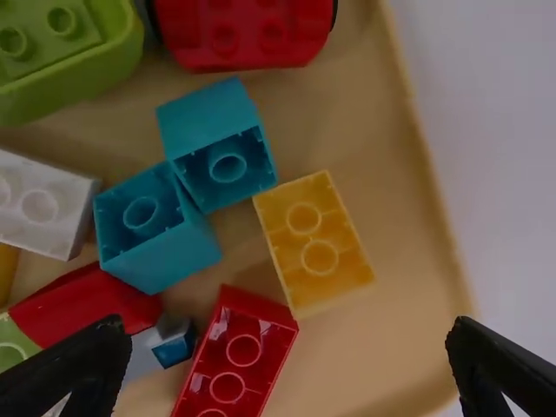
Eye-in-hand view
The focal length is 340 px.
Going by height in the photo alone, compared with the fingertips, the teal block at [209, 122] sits higher.
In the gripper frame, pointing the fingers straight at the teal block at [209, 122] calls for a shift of 3 centimetres left and 5 centimetres up.
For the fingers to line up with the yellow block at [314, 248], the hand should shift 1 centimetre right.
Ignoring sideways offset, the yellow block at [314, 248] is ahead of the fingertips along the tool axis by 4 centimetres.
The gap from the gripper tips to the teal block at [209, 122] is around 7 centimetres.
